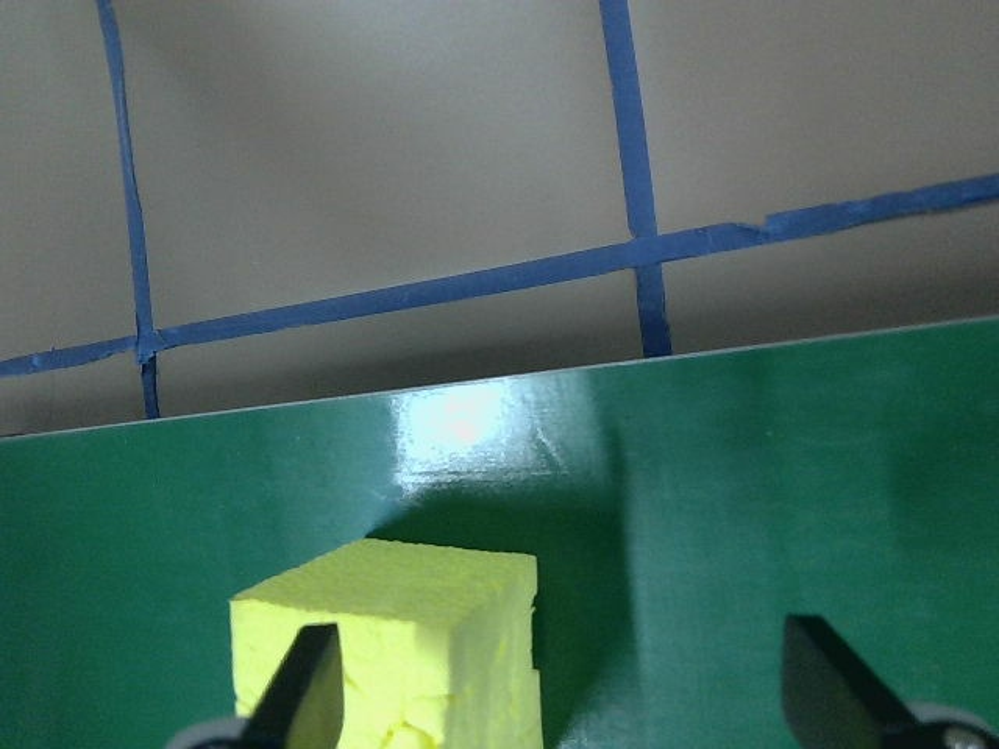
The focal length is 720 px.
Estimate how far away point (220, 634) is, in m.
0.251
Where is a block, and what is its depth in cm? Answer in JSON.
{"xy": [391, 648], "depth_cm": 16.6}
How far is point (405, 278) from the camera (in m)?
0.299
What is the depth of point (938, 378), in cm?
17.2
